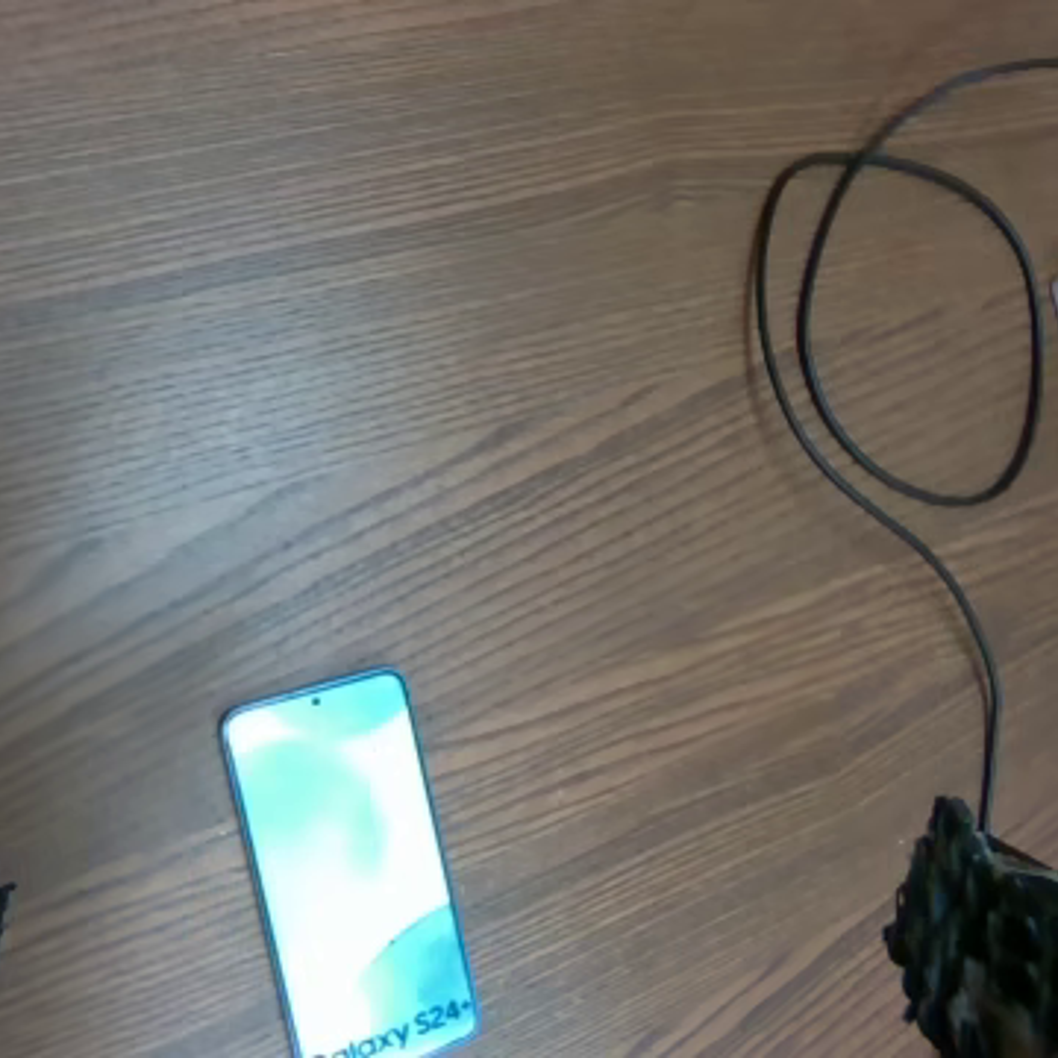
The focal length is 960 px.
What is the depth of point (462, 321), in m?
0.417
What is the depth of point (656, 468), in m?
0.450
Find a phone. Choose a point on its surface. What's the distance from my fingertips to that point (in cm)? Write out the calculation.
Where the fingertips would meet: at (458, 868), depth ≈ 9.5 cm
Phone: at (318, 745), depth ≈ 37.7 cm
Ahead = object depth - fingertip depth = 37.7 - 9.5 = 28.2 cm
Right of the fingertips ≈ -5.8 cm
Down from the fingertips ≈ 5.1 cm
Distance = √(ahead² + right² + down²) = √(28.2² + (-5.8)² + 5.1²) = 29.2 cm
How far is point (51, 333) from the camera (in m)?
0.356
